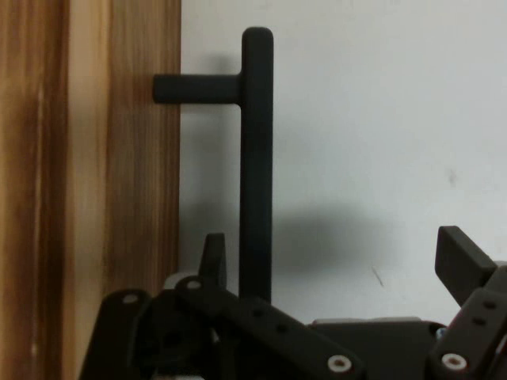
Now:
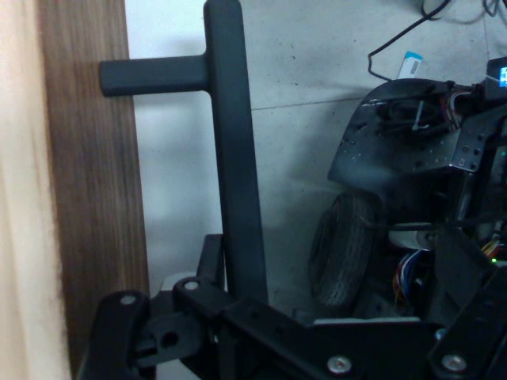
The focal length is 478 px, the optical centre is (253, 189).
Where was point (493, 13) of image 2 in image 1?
out of view
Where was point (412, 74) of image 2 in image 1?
out of view
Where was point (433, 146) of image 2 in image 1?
out of view
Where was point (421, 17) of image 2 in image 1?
out of view
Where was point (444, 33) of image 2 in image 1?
out of view
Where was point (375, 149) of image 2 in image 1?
out of view
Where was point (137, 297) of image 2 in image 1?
on the gripper
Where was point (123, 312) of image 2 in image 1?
on the gripper
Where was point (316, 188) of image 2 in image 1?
out of view
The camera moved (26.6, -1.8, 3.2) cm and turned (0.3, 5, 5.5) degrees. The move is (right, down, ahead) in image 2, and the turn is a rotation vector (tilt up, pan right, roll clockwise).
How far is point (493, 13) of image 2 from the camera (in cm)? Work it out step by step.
In image 1: out of view, so can't triangulate
Depth by eye ≈ 78.6 cm
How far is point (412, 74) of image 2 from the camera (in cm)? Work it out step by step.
In image 1: out of view, so can't triangulate
Depth by eye ≈ 78.2 cm
